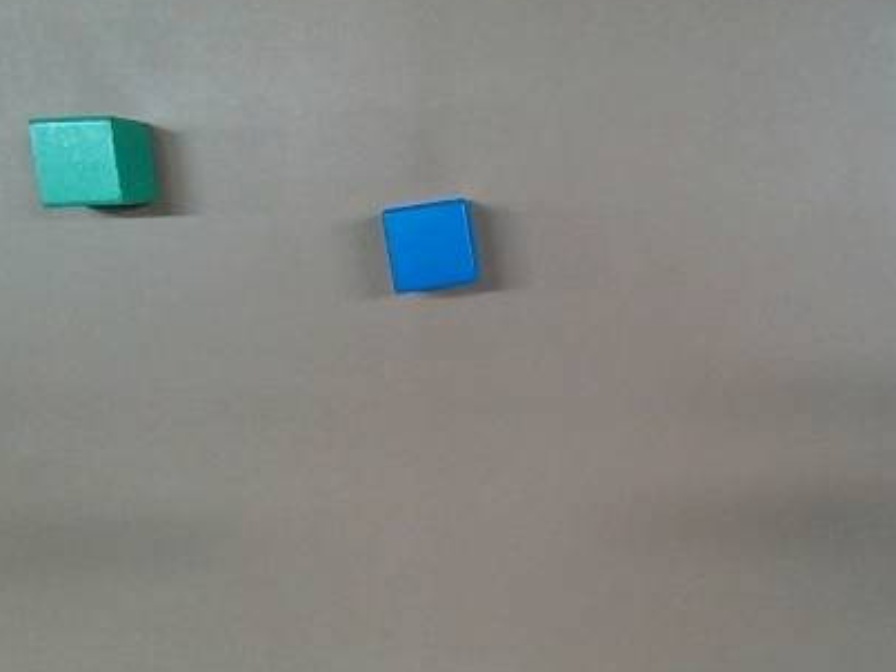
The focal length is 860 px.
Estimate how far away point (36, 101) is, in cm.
53.1
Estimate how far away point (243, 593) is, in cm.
60.1
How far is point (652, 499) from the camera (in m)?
0.588
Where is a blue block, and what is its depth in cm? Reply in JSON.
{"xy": [432, 243], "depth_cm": 50.2}
